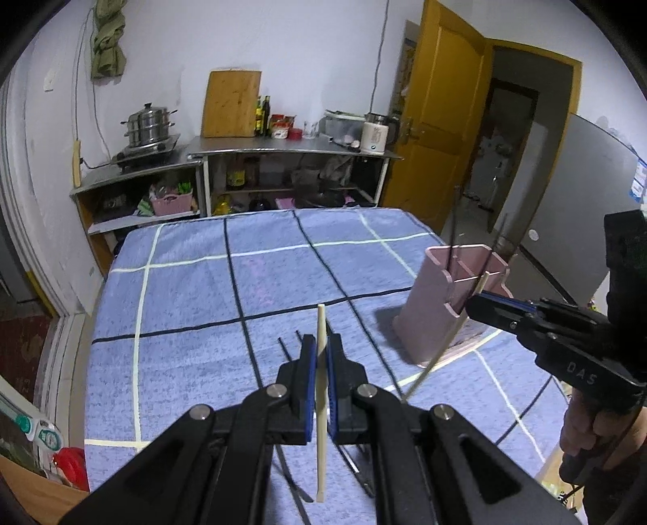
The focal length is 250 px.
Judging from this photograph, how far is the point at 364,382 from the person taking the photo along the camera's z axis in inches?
3.40

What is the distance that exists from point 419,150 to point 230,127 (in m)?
1.22

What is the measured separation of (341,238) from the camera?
0.53m

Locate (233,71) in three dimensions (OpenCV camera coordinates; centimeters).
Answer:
(-50.1, -119.0, 100.2)

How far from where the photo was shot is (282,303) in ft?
1.21

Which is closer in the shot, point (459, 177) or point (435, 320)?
point (435, 320)

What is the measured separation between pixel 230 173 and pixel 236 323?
129.1cm

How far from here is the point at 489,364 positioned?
0.32m

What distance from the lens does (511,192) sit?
7.211 feet

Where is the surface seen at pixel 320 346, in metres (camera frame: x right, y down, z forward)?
(0.000, 0.034, 0.120)

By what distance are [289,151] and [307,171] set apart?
447 millimetres

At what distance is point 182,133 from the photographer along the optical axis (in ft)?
3.80

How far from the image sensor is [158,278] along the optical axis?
0.36m

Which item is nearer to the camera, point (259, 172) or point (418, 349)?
point (418, 349)

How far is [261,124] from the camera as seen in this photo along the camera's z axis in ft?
4.18

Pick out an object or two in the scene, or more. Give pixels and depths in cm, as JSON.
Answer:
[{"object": "pink holder", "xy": [441, 319], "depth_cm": 27.0}]

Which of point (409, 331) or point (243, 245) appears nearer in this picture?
point (409, 331)

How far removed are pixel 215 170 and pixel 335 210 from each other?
1.03 metres
